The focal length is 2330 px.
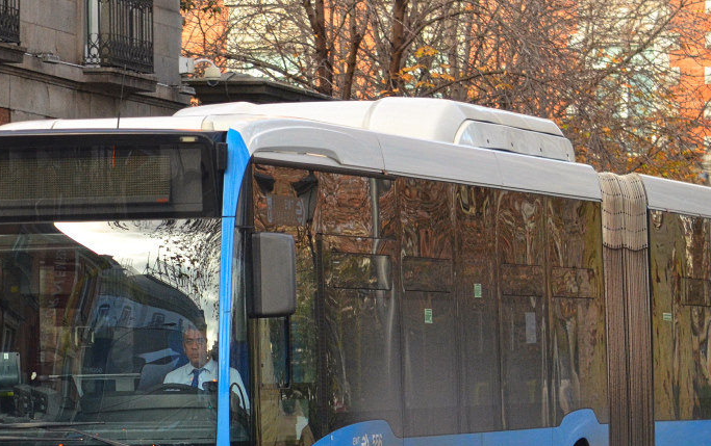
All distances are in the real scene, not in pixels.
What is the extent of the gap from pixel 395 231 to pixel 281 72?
20.3 meters

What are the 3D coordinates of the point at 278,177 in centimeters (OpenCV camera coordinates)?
(-44, -26, 1338)

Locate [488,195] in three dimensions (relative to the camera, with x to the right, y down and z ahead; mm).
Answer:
(927, -187, 16386)

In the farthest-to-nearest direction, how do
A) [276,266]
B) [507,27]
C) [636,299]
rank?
[507,27], [636,299], [276,266]

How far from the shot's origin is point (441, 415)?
1538cm

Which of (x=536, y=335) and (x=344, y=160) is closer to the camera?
(x=344, y=160)

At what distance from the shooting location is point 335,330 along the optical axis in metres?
14.0

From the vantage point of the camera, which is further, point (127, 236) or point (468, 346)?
point (468, 346)

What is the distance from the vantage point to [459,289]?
15.8m

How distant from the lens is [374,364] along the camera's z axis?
14406 mm

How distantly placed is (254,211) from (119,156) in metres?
0.82

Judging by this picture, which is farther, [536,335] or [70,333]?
[536,335]

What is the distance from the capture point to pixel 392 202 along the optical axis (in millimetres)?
14865

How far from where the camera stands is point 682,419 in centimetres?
1992

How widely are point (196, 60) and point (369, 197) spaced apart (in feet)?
71.0

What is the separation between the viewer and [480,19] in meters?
32.5

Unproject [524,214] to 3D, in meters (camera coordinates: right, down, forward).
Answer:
(1.22, -0.06, 17.01)

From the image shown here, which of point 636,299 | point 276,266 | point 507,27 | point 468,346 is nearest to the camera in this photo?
point 276,266

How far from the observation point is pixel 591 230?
18.4 metres

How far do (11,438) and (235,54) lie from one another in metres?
22.8

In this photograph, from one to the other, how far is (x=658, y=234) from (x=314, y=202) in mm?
6463

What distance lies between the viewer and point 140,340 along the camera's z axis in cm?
1272

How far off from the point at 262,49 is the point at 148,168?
73.8ft
